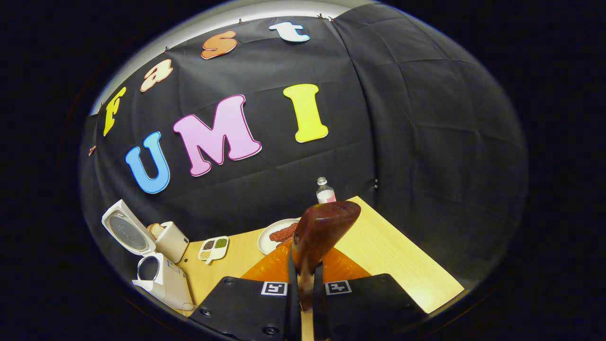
(1) Farther one, the point at [417, 205] or the wooden spoon at pixel [317, 232]?
Solution: point at [417, 205]
(2) I need to know: is the point at [346, 146] over 50 cm from the camera?
Solution: yes
(3) How far off is the point at [353, 253] from whoever took this picture, in centimetres? Round it.
Solution: 37
(4) Which has the larger distance to the camera, the point at [212, 237] or the point at [182, 158]?
Solution: point at [212, 237]
(5) Let me check the distance from the point at [182, 158] to the wooden spoon at pixel [317, 232]. Give it in centimetres. Round it.
Solution: 73
(6) In this photo, does the point at [277, 130] lie less than 100 cm from the point the shot was taken from?
Solution: yes
(7) Find the depth of the point at [303, 67]. Give it in centimetres. Round it.
Solution: 58
